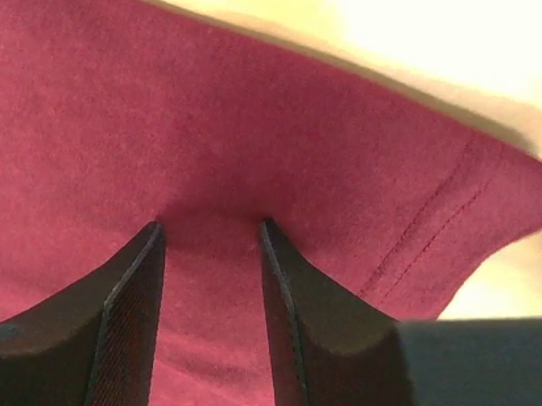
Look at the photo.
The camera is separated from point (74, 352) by 2.6 inches.
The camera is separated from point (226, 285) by 6.8 inches.
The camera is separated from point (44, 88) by 5.2 inches.
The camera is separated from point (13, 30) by 4.9 inches.
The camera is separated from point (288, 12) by 4.6 inches.
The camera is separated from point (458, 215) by 5.8 inches.
